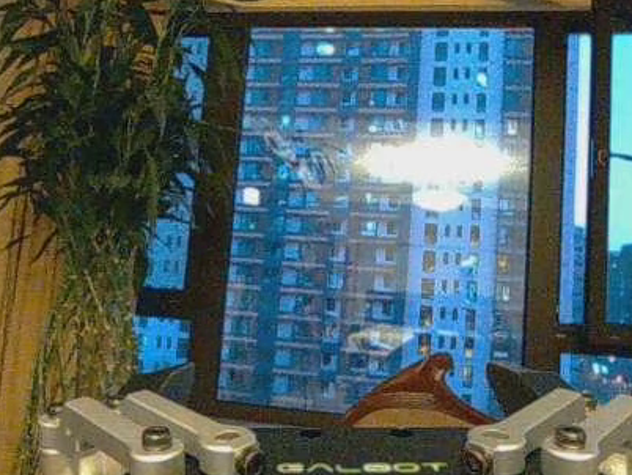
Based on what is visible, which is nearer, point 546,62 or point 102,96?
point 102,96

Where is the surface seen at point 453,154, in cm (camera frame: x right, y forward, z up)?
(56.2, 254.4, 34.0)

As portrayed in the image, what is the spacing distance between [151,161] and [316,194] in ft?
3.379

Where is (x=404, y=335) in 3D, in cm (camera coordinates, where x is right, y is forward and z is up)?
(35.6, 250.8, -39.5)

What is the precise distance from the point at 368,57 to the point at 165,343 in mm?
1488

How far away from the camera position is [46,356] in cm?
166.2

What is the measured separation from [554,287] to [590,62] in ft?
3.016

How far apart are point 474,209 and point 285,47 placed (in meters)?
1.060

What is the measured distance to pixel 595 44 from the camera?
2282 mm

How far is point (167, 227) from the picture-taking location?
257.3 centimetres

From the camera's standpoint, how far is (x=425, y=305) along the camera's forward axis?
8.222ft

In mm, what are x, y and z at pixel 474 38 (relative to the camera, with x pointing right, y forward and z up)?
(656, 2571, 830)

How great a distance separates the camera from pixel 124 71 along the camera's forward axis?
5.491 ft

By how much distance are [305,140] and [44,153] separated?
1.180 meters

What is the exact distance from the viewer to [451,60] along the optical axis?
2576mm

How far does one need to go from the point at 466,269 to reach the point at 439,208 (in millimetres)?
270

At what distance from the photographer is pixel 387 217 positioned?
8.387 feet

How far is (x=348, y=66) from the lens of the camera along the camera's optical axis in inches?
103.52

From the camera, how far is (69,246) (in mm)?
1715

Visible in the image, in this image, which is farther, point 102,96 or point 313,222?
point 313,222

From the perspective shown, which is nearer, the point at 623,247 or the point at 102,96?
the point at 102,96
